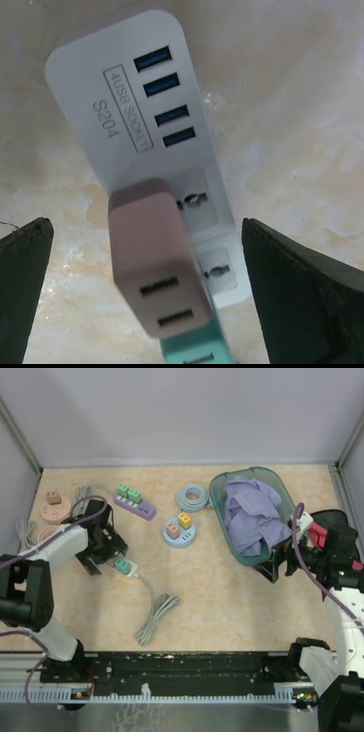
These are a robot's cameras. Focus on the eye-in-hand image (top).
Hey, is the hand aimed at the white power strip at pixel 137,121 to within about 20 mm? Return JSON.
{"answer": false}
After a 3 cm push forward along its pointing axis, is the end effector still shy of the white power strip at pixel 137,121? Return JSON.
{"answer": false}
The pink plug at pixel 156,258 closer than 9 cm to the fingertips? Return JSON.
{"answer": true}
